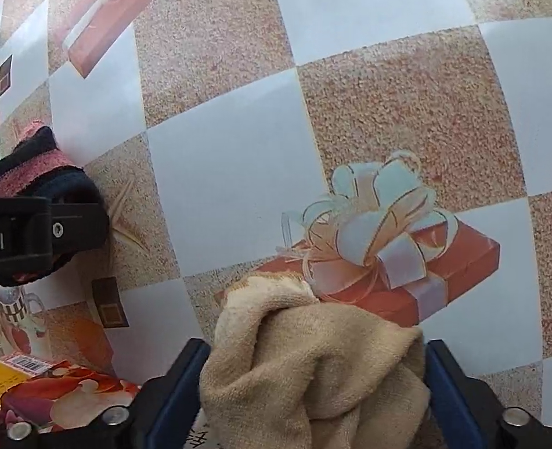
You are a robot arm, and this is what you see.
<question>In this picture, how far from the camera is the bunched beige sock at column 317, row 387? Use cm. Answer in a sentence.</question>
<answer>Its depth is about 8.7 cm.</answer>
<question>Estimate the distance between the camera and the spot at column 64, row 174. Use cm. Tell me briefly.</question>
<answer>Close to 12.5 cm.</answer>
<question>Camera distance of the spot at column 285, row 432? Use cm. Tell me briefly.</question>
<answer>8.2 cm.</answer>
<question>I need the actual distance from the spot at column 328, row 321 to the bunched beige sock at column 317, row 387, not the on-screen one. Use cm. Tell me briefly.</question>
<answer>Roughly 1.8 cm in a straight line.</answer>
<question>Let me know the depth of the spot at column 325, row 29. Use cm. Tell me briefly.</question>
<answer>11.3 cm from the camera.</answer>
